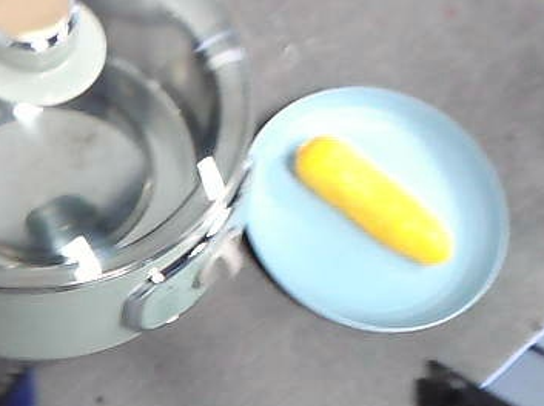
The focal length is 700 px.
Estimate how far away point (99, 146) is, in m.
0.482
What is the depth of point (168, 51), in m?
0.444
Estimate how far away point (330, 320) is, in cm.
49.2
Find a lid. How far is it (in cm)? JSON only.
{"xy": [50, 176], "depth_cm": 46.6}
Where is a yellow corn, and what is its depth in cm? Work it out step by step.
Position in the image: (330, 166)
Opposite edges: (302, 145), (447, 259)
Size in the image = sqrt((447 - 302)^2 + (259 - 145)^2) = 184 px
Real size: about 13.4 cm
Depth = focal length * real size / size in the image = 700 * 13.4 / 184 = 51.0 cm
